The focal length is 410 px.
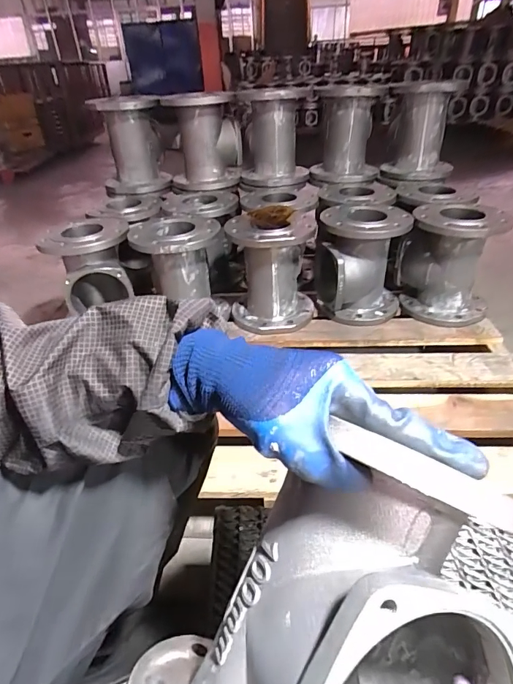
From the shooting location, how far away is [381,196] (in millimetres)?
1090

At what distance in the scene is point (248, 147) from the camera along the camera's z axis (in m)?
1.270

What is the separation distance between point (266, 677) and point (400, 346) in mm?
831

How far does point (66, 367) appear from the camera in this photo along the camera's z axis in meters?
0.285

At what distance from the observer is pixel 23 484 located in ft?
1.014

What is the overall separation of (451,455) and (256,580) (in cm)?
15.8

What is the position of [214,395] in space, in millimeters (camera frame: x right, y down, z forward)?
(-27, 34, 260)

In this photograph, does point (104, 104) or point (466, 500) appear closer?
point (466, 500)

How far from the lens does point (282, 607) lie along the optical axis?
0.853 ft

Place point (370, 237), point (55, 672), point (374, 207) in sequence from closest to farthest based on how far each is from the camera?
point (55, 672)
point (370, 237)
point (374, 207)

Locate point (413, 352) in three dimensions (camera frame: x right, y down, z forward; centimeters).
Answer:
(36.1, 2.4, 94.2)

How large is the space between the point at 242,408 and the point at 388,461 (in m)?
0.087

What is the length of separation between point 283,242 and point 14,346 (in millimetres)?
688

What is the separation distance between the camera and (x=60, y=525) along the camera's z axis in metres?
0.304

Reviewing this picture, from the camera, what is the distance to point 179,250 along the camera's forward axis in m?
0.907

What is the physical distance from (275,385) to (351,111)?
109.4cm

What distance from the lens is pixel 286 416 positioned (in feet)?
0.773

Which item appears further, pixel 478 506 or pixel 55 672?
pixel 55 672

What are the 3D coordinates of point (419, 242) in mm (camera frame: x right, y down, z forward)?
(394, -242, 997)

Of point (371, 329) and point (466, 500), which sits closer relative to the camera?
point (466, 500)

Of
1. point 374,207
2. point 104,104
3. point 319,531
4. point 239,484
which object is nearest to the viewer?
point 319,531

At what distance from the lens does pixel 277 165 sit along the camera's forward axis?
1.222 meters

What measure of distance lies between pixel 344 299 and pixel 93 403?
80.7 cm
